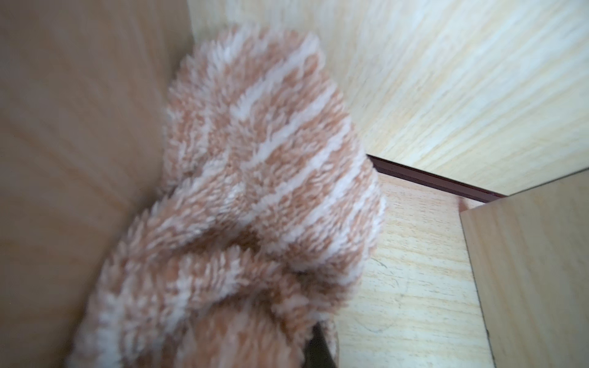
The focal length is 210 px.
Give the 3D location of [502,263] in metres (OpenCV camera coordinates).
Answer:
(0.123, 0.044, 0.121)

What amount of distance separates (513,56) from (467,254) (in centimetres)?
12.0

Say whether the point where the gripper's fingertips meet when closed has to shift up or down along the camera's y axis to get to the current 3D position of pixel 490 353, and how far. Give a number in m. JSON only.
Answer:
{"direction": "down", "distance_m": 0.041}

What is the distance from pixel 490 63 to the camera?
67mm

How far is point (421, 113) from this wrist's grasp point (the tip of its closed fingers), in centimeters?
9.6

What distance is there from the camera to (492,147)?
0.098 metres

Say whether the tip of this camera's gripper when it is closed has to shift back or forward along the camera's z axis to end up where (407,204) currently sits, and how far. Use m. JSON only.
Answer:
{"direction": "forward", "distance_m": 0.045}

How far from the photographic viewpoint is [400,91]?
0.081 m

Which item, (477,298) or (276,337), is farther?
(477,298)

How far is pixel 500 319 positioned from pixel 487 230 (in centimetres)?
4.6

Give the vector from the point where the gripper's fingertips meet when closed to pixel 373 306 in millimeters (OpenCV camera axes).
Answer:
(45, 15, 20)

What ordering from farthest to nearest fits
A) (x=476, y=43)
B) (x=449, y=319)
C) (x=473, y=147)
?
(x=449, y=319)
(x=473, y=147)
(x=476, y=43)

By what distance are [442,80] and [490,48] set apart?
1.3 centimetres

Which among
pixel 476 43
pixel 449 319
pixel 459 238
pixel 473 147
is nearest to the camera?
pixel 476 43

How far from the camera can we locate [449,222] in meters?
0.143

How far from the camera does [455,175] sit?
0.123 meters

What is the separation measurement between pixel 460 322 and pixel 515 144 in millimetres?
97

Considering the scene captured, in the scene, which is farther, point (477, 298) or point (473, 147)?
point (477, 298)

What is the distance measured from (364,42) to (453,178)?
10.7 cm

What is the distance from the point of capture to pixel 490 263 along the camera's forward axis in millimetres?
126

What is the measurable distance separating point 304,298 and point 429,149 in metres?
0.092

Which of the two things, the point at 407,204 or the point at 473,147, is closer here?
the point at 473,147

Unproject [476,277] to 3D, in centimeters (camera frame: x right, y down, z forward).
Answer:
(11.7, 5.7, 13.2)

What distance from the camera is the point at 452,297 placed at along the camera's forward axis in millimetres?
126

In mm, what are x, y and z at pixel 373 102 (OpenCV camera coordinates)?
(34, -32, 87)

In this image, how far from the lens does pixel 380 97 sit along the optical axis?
0.277 ft

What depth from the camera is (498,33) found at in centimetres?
6.1
